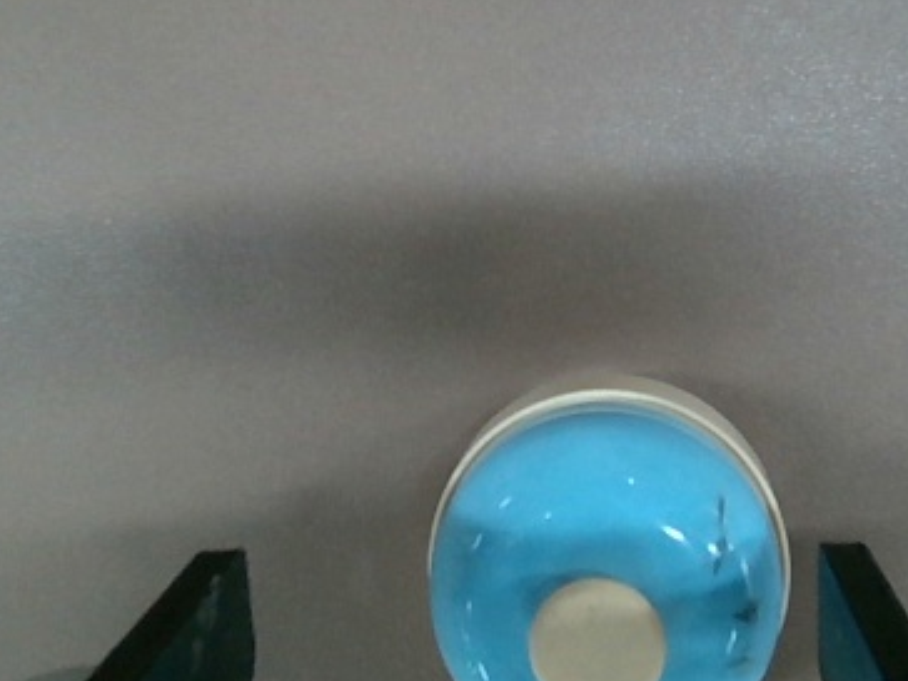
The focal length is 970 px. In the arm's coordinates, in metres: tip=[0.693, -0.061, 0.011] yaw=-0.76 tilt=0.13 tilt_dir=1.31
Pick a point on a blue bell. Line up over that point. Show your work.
Blue bell: at (612, 587)
Spot straight below the gripper: (533, 564)
Offset right in the image ≈ 0.014 m
Offset up in the image ≈ 0.005 m (as if seen from straight overhead; perspective puts the point's pixel below the landing spot)
Image right, in the arm's axes = (cos(yaw), sin(yaw)) = (cos(-0.76), sin(-0.76)) = (0.725, -0.689)
Image up, in the arm's axes = (-sin(yaw), cos(yaw)) = (0.689, 0.725)
Move = offset right × image right + offset up × image up = 0.014 × (0.725, -0.689) + 0.005 × (0.689, 0.725) = (0.014, -0.006) m
Goal = tip + move = (0.693, -0.061) + (0.014, -0.006) = (0.707, -0.067) m
Length of the move = √(0.014² + (-0.006)²) = 0.015 m
Already lined up (within 0.02 m)? 0.015 < 0.02, so yes
